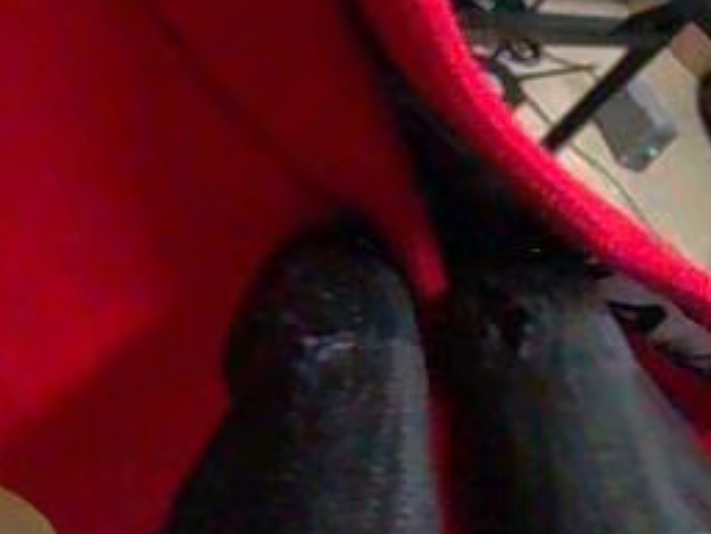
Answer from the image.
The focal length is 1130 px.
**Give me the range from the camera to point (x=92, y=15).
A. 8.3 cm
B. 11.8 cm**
A.

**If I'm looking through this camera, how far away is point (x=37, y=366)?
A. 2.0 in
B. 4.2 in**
B.

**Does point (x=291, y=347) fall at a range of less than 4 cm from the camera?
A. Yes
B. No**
B.

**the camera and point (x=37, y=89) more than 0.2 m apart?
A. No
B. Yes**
A.

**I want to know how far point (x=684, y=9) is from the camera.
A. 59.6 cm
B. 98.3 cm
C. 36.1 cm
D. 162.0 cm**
A.

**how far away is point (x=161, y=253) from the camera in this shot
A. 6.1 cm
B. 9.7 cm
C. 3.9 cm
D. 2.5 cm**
B.

